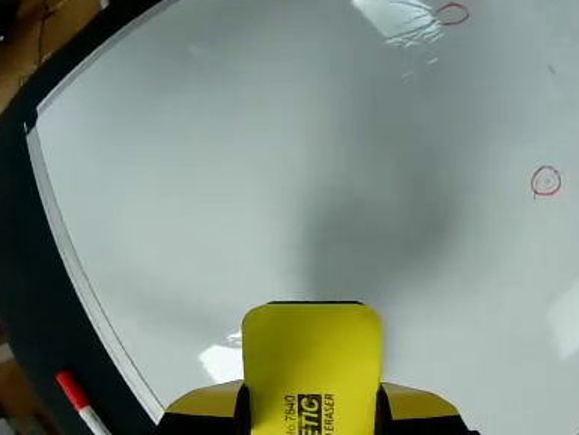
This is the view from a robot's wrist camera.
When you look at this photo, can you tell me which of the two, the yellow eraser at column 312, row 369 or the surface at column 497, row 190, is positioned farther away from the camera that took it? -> It would be the surface at column 497, row 190.
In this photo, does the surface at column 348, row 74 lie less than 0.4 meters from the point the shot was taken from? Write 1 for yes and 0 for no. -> 1
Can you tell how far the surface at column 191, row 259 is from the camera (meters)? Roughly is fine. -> That's 0.20 meters.
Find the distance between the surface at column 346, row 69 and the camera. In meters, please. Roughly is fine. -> The camera is 0.21 meters from the surface at column 346, row 69.
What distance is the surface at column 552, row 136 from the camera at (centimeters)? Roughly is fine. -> Its depth is about 19 centimeters.
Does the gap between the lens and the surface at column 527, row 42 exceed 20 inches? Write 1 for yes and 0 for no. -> 0
